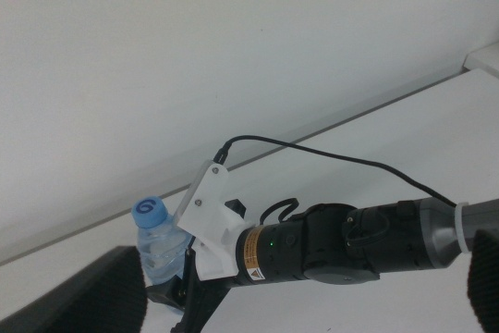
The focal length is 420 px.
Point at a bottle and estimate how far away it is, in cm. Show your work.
Pixel: (163, 240)
Endpoints: (153, 196), (173, 275)
Size in the image = sqrt((173 - 153)^2 + (275 - 196)^2) = 81 px
Real size: about 8.5 cm
Distance = focal length * real size / size in the image = 420 * 8.5 / 81 = 44.1 cm
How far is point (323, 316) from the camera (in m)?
0.526
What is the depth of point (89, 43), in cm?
49.0
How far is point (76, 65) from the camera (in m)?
0.497
